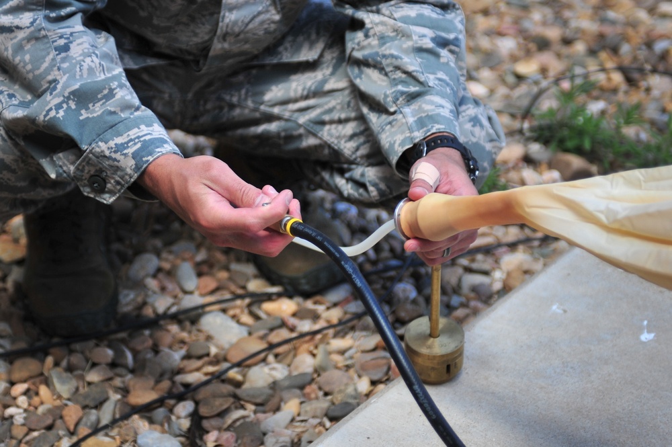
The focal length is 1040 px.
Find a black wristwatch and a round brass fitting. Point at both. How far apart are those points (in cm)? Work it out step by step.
Black wristwatch: at (446, 142), depth ≈ 125.6 cm
Round brass fitting: at (435, 349), depth ≈ 123.2 cm
Offset across the image ≈ 24.8 cm
Depth offset = 125.6 − 123.2 = 2.4 cm
Straight-line distance = √(offset across the image² + depth offset²) = √(24.8² + 2.4²) = 24.9 cm
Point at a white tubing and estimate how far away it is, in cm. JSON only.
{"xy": [359, 245], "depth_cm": 116.8}
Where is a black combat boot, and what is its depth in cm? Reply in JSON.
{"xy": [70, 266], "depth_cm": 147.8}
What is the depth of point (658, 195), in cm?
95.0
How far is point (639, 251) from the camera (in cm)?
94.3
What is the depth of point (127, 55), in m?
1.373
